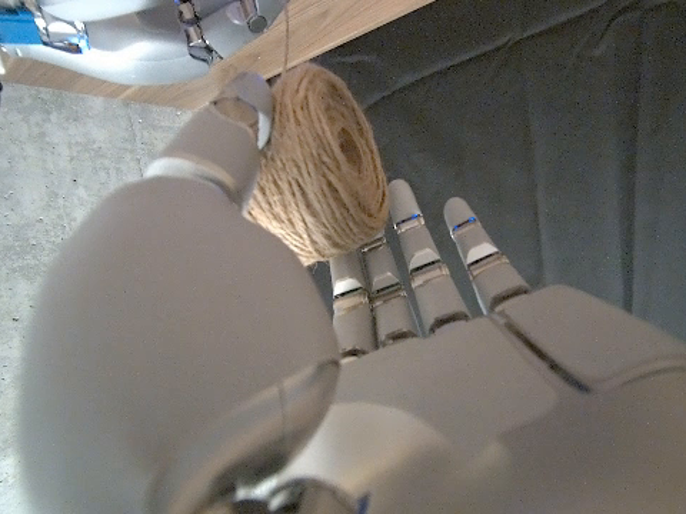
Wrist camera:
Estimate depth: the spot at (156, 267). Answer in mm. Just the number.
50

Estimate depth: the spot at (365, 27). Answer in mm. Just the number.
491

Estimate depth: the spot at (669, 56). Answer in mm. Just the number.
298

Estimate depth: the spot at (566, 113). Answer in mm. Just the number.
357

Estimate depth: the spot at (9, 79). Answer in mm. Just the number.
560

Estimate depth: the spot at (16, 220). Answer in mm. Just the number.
584

